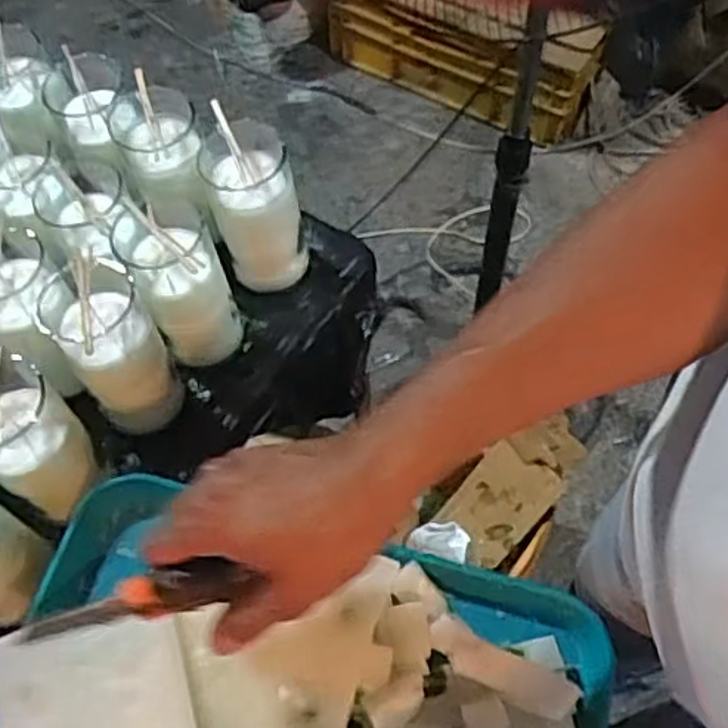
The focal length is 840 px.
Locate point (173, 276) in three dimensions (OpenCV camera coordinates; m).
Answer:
(-0.138, -0.063, 0.605)

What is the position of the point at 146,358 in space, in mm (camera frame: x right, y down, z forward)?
(-159, -4, 612)

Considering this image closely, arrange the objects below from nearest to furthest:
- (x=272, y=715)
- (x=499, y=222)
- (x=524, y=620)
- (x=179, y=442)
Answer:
1. (x=272, y=715)
2. (x=524, y=620)
3. (x=179, y=442)
4. (x=499, y=222)

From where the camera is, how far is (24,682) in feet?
1.576

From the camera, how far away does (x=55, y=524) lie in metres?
0.628

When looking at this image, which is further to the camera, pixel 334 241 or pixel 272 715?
pixel 334 241

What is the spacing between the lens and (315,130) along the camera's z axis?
6.409 feet

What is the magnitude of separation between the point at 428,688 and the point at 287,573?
158 millimetres

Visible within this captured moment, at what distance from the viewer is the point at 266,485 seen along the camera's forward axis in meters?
0.407

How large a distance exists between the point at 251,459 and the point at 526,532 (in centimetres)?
92.9

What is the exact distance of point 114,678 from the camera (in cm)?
47.6

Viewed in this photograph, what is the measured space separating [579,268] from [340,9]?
67.99 inches

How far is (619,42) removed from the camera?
140.5 cm

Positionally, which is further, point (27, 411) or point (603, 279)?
point (27, 411)

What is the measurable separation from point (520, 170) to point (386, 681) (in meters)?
0.794

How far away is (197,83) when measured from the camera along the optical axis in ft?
7.146

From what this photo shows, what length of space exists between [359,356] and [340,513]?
0.372m

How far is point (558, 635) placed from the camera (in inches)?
20.80

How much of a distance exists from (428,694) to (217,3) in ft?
7.066

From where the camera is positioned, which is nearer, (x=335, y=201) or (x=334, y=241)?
(x=334, y=241)

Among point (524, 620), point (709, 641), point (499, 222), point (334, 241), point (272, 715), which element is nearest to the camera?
point (709, 641)

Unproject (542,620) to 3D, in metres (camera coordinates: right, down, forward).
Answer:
(0.114, 0.164, 0.534)

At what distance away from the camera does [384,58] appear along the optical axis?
195.3 centimetres
